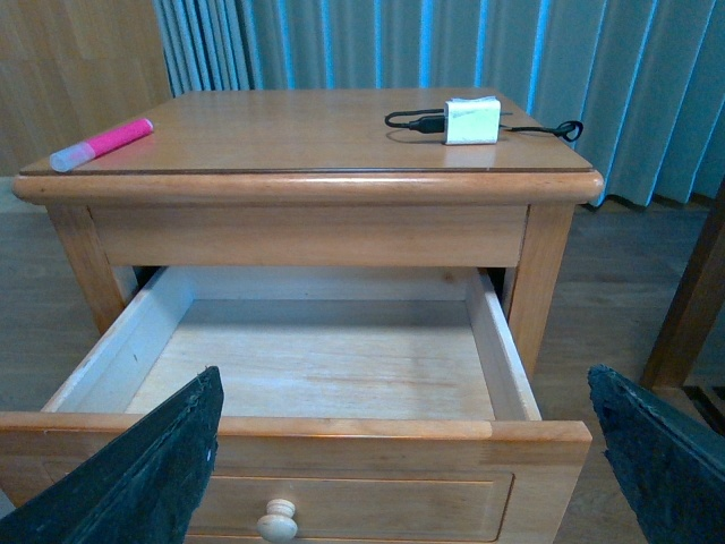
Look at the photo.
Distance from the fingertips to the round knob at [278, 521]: 8.8 inches.
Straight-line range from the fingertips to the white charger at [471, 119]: 14.1 inches.
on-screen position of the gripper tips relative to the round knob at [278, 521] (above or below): Above.
